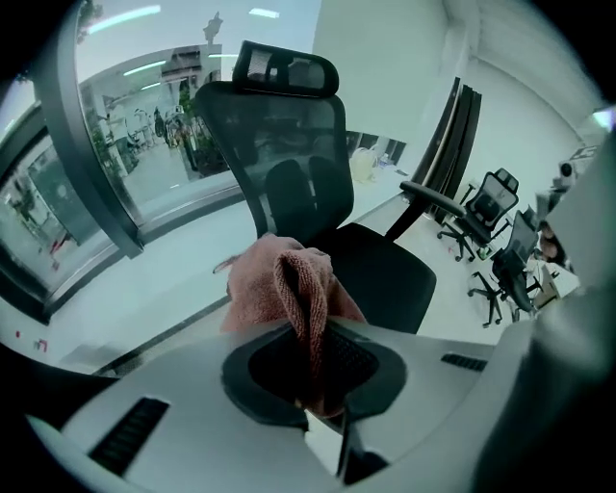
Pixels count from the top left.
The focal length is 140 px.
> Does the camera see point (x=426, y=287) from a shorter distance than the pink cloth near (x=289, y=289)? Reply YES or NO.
NO.
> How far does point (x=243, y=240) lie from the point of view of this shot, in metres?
Around 0.604 metres.
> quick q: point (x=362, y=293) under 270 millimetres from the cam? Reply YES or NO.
NO.
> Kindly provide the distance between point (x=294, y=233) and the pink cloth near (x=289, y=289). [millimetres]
Around 398 millimetres.
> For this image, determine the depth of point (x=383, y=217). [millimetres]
Around 1475 millimetres.
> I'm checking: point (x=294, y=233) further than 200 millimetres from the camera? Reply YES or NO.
YES.
